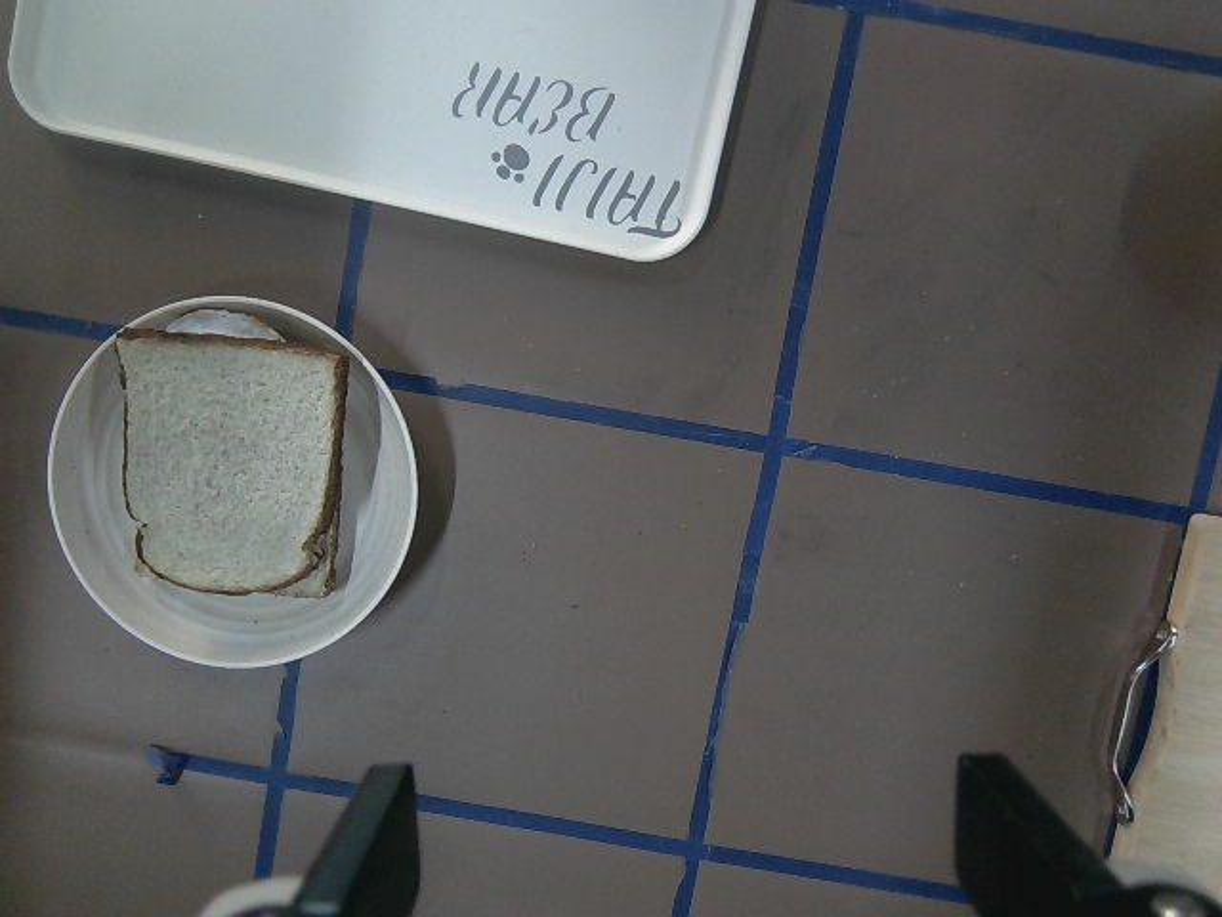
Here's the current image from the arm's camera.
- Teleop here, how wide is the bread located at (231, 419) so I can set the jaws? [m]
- approx. 0.107 m
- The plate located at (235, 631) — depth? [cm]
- approx. 50.0 cm
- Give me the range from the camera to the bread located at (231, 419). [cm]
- approx. 45.4 cm
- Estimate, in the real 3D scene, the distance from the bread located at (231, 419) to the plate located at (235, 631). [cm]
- approx. 12.8 cm
